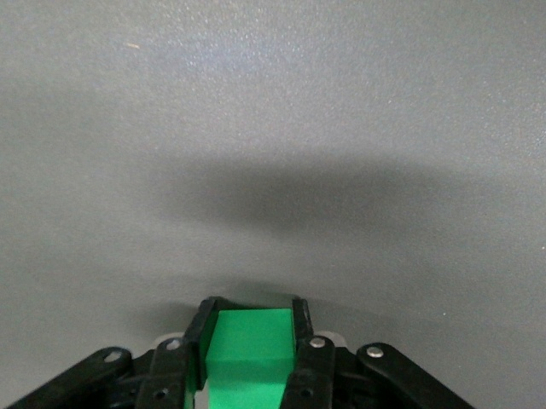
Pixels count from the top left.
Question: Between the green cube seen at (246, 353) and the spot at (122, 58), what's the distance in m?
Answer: Around 0.125 metres

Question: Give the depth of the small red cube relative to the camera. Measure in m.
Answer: Small red cube not visible

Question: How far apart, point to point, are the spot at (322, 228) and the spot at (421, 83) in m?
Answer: Around 0.070 metres

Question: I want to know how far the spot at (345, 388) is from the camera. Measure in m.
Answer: Around 0.106 metres

